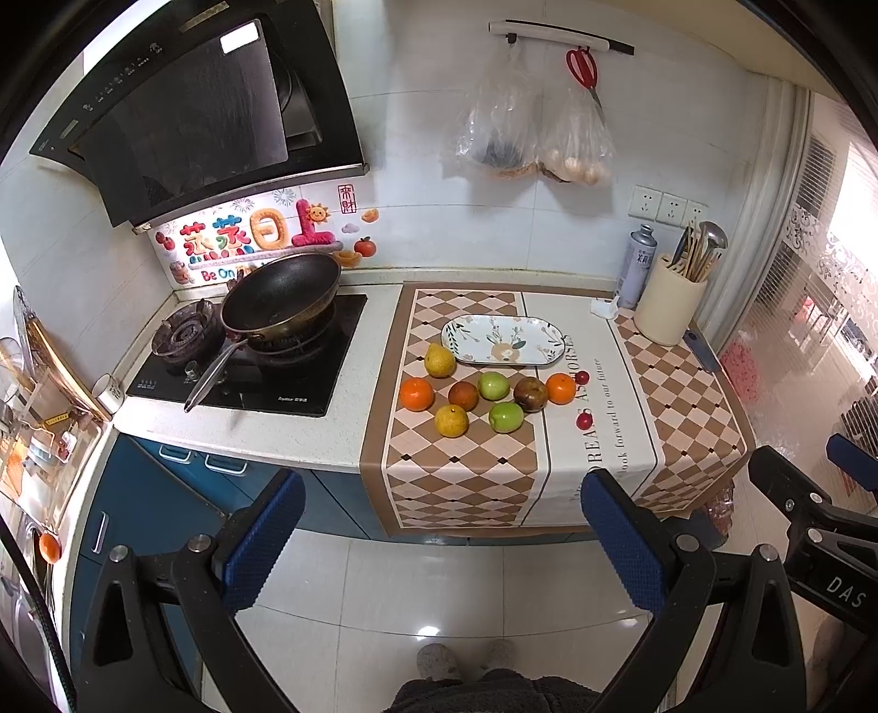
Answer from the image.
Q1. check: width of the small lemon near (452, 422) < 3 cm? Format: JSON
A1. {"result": false}

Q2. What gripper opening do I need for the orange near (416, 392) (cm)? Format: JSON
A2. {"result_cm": 6.6}

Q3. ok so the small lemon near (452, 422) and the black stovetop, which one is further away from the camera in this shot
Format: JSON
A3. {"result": "black stovetop"}

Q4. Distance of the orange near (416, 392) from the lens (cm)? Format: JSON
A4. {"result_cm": 62.0}

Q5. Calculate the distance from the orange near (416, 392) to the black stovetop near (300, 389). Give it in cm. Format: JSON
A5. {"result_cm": 26.1}

